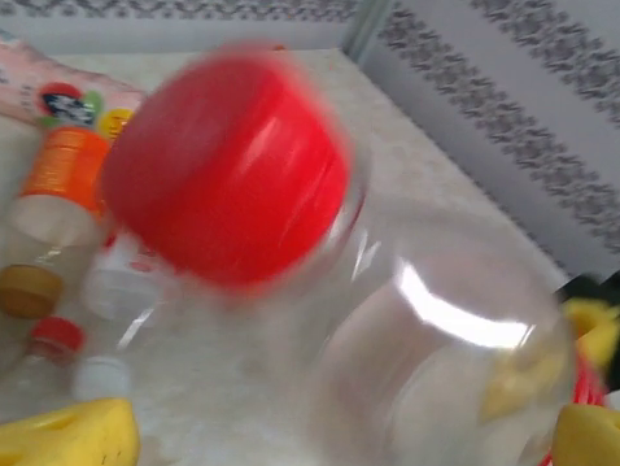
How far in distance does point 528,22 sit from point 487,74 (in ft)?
0.301

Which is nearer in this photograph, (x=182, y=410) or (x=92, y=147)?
(x=182, y=410)

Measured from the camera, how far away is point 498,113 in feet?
2.513

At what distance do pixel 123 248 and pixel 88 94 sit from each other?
6.72 inches

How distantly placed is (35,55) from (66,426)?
46.5 centimetres

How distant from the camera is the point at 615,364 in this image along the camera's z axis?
196 millimetres

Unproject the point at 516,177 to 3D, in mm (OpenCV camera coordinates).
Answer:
(321, -86, 773)

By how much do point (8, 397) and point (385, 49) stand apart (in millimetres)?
767

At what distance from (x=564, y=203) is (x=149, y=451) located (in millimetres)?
651

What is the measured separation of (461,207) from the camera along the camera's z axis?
69.1cm

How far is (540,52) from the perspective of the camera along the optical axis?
27.61 inches

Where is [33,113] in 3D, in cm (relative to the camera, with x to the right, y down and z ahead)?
(-24.0, -10.3, 45.6)

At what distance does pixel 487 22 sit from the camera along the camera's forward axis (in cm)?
74.2

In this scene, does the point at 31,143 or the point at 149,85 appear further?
the point at 149,85

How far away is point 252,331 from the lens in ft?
1.405

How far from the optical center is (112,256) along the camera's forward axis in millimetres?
353

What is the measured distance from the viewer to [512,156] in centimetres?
76.8

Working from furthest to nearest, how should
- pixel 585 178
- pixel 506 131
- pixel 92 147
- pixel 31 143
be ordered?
pixel 506 131 > pixel 585 178 > pixel 31 143 > pixel 92 147

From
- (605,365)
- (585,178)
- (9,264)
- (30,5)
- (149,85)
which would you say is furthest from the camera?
(585,178)

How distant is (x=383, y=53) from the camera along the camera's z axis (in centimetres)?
88.0

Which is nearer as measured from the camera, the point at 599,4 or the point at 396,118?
the point at 599,4

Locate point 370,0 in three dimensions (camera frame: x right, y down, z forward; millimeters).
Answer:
(100, -385, 844)

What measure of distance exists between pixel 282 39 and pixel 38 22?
1.165 ft
